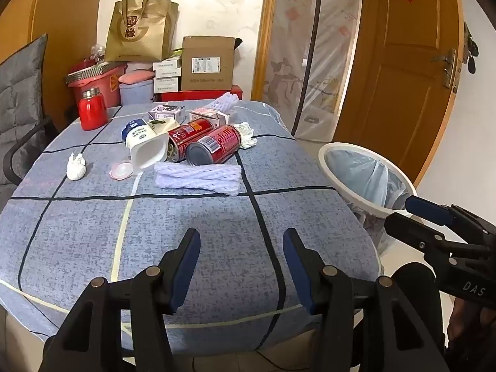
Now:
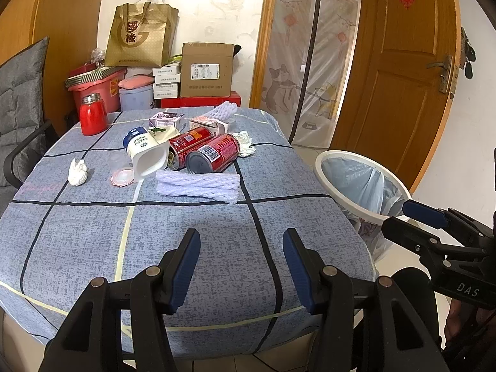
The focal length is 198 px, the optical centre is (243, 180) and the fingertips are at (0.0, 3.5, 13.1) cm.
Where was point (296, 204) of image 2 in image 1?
[299, 196]
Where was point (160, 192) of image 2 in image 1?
[159, 184]
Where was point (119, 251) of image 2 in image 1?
[117, 245]
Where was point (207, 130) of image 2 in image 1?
[208, 122]
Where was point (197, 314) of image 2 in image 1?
[197, 311]
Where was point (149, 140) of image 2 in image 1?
[148, 132]
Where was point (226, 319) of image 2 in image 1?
[227, 316]
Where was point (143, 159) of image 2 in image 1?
[142, 151]
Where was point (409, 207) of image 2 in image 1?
[412, 204]
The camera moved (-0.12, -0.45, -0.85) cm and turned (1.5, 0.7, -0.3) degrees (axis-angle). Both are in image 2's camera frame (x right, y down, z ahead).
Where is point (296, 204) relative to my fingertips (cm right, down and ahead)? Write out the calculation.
In image 1: (299, 196)
Lens distortion: small
Corrected for the turn = (299, 196) rotated by (-1.5, -0.7, 0.3) degrees = (296, 201)
Parallax in y = 201 - 204 = -3 px, too small to triangulate
Depth ~ 26.7 cm
Right of the camera ~ 7.4 cm
Down from the camera ~ 3.3 cm
From the fingertips = (right, down, depth) - fingertips = (7.4, 3.3, 26.7) - (0.0, 3.5, 13.1) = (7.4, -0.2, 13.6) cm
Would closing now pinch that exact spot? no
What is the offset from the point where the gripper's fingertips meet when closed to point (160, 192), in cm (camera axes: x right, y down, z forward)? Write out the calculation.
In image 1: (159, 184)
Lens distortion: small
Corrected for the turn = (159, 184) rotated by (-1.5, -0.7, 0.3) degrees = (156, 189)
Parallax in x = 156 - 160 = -4 px, too small to triangulate
Depth ~ 24.7 cm
Right of the camera ~ -11.1 cm
Down from the camera ~ 1.6 cm
From the fingertips = (right, down, depth) - fingertips = (-11.1, 1.6, 24.7) - (0.0, 3.5, 13.1) = (-11.1, -1.9, 11.6) cm
Would closing now pinch that exact spot? no
